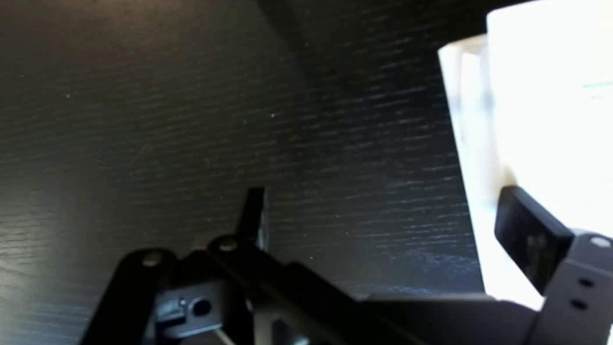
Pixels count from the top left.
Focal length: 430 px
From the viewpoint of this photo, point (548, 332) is 0.077 m away.
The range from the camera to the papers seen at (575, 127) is 0.147 m.
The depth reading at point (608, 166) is 0.149 m.
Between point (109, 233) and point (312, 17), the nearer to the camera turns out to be point (312, 17).
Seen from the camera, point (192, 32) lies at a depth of 0.166 m.
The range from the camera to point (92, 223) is 0.223 m.
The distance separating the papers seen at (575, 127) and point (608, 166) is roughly 0.018 m.
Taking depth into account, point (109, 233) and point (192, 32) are 0.119 m apart.
